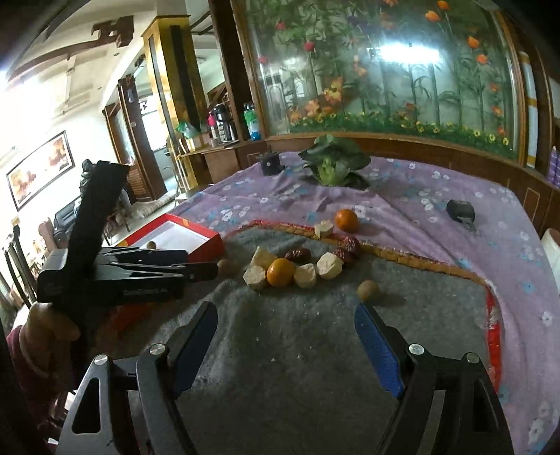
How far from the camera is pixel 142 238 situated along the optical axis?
16.86 inches

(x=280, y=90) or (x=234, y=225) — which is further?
(x=280, y=90)

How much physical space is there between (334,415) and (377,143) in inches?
51.04

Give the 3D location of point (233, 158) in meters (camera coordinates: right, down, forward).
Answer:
(-0.378, -0.705, 1.545)

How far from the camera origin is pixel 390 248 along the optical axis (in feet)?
0.829

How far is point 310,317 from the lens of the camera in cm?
20.5

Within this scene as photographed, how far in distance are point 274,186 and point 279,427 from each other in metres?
0.494

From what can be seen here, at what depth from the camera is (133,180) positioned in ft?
11.090

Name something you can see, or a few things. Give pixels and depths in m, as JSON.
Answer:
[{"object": "tan fruit", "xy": [368, 289], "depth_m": 0.197}, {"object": "box", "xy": [207, 245], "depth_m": 0.294}]

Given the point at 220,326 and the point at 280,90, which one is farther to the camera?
the point at 280,90

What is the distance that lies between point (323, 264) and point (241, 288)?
0.101m

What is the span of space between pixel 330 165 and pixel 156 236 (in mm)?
406

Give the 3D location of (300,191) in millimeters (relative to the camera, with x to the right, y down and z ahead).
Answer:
(40, -128, 467)

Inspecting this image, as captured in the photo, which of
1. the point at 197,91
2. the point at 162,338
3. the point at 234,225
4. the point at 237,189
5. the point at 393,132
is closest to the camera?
the point at 162,338

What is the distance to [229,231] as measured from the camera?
38.2cm

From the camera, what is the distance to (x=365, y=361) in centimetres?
15.6

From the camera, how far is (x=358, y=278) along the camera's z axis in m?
0.232

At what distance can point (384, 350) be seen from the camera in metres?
0.074
